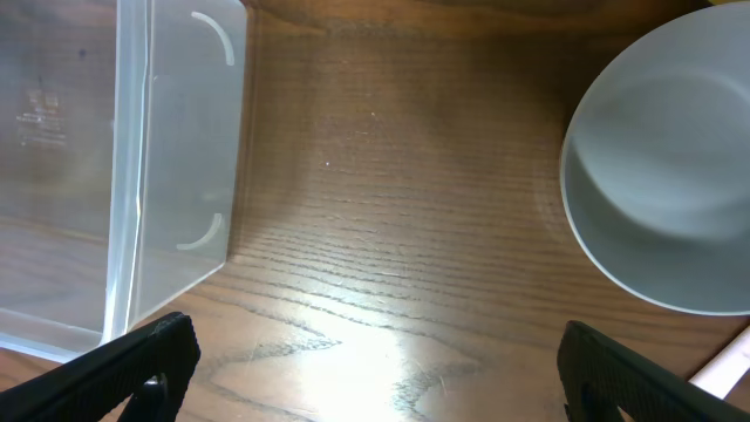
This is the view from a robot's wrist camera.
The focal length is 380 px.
- Distance between end-effector fingertips and the container located at [84, 222]? [centimetres]
- 25.5 centimeters
